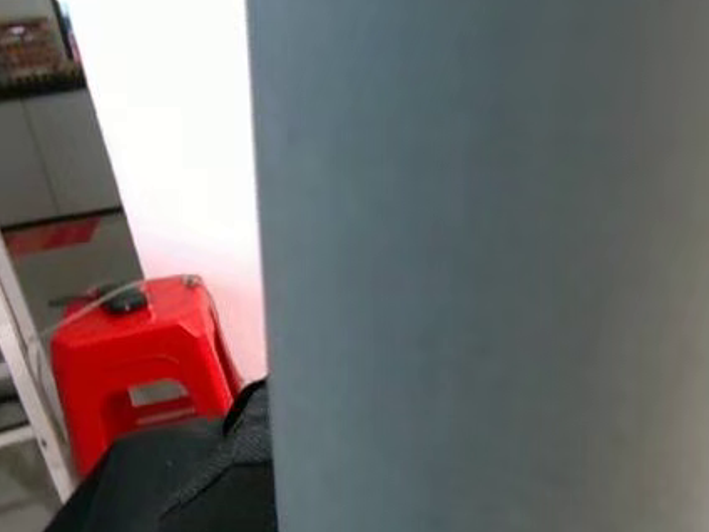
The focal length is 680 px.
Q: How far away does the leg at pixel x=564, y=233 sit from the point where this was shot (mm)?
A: 42
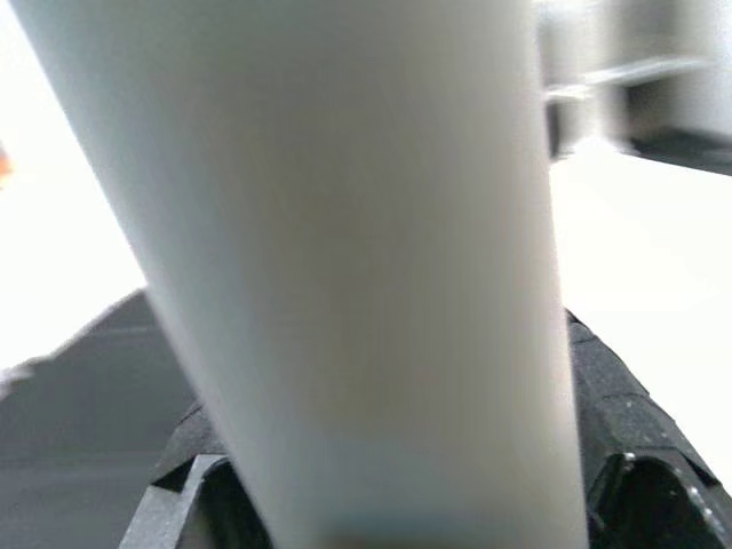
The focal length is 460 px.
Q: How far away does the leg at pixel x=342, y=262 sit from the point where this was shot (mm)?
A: 44
